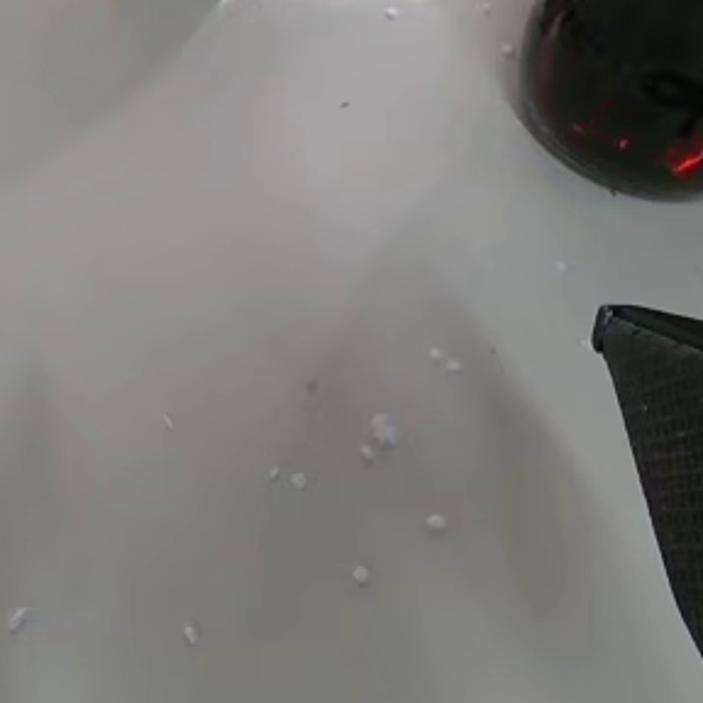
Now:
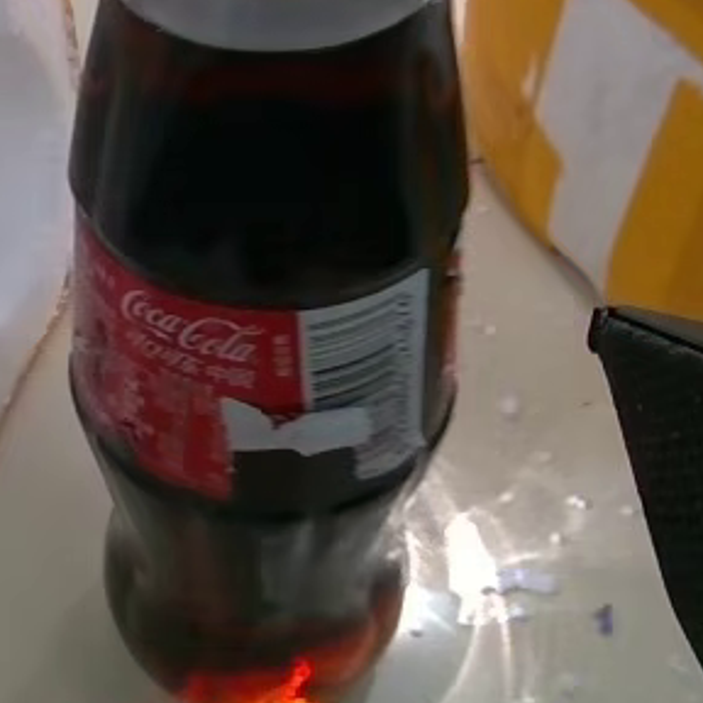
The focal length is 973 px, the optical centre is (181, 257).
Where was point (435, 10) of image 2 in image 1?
out of view
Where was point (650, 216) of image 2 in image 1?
out of view
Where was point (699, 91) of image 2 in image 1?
out of view
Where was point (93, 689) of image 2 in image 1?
out of view
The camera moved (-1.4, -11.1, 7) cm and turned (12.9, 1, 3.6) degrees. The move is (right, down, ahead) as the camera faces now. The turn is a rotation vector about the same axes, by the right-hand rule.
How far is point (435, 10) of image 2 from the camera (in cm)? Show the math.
Same point in image 1: out of view, so can't triangulate
Depth: about 10.8 cm
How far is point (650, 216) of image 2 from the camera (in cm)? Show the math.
Same point in image 1: out of view, so can't triangulate
Depth: about 21.5 cm
